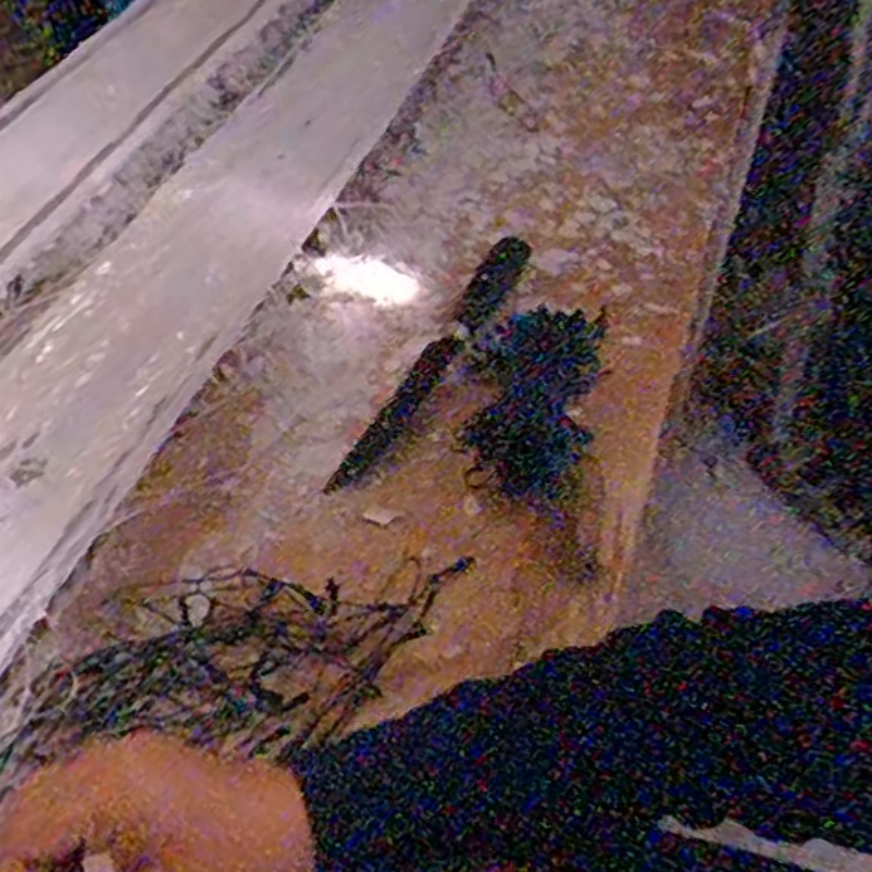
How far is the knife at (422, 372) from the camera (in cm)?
60.2
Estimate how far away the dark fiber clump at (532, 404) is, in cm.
54.8
